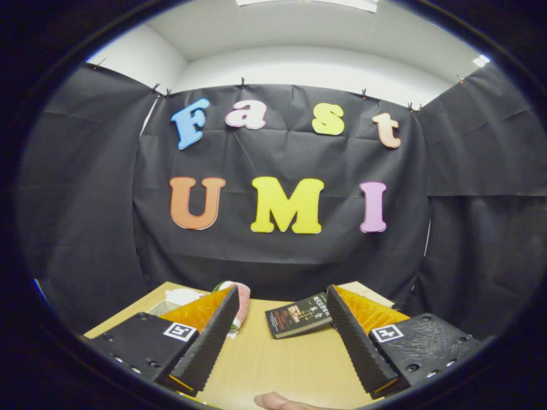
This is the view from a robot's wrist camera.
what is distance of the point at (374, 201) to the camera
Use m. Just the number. 0.893
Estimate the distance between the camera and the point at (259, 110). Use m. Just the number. 0.954
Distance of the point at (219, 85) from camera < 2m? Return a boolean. true
